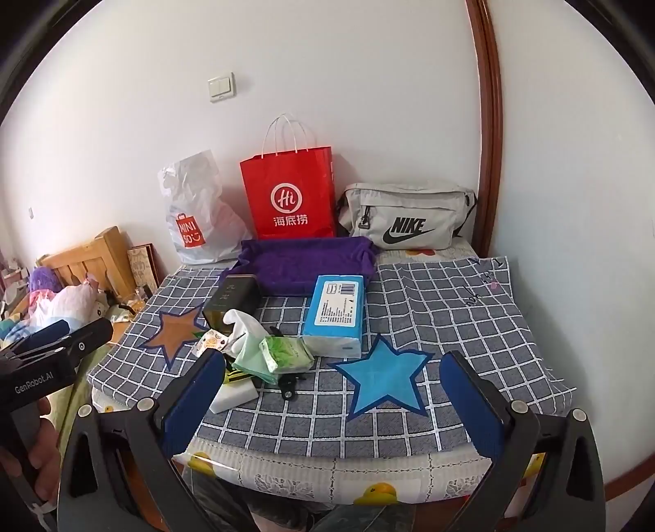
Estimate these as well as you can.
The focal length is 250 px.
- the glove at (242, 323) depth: 36.5 centimeters
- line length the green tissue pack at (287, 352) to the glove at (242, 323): 8.2 centimeters
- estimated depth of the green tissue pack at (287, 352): 35.7 centimeters
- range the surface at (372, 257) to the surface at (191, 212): 48.3 centimeters
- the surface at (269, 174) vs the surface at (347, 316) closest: the surface at (347, 316)
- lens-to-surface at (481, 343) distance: 38.4 centimeters
